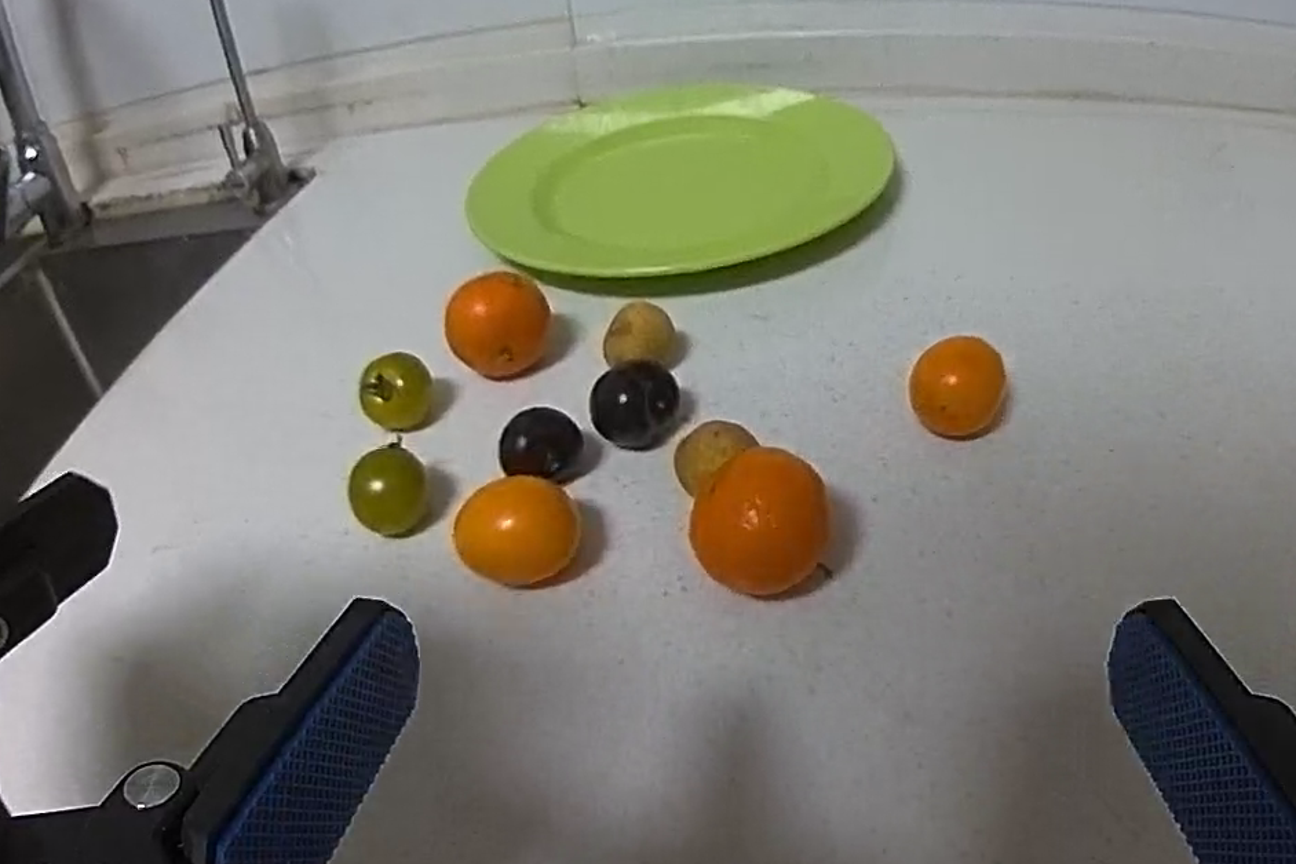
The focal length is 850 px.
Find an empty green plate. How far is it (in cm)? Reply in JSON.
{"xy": [679, 181], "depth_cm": 44.1}
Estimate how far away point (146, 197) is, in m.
0.571
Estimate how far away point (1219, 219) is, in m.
0.387
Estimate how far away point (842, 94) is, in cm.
53.9
